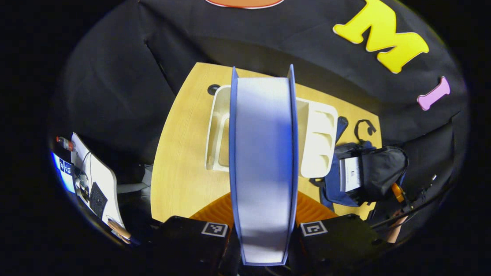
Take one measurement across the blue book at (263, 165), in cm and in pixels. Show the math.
Physical size ≈ 4.6 cm
Edges: (229, 165), (298, 165)
Apparent size = 298 - 229 = 69 px
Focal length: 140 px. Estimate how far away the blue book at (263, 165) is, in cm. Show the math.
Distance = focal length · physical size / apparent size = 140 · 4.6 / 69 = 9.3 cm
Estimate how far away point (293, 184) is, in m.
0.086
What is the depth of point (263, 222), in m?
0.081
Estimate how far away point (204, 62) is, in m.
0.539
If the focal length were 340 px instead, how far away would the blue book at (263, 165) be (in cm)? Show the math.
Distance = focal length · physical size / apparent size = 340 · 4.6 / 69 = 22.7 cm
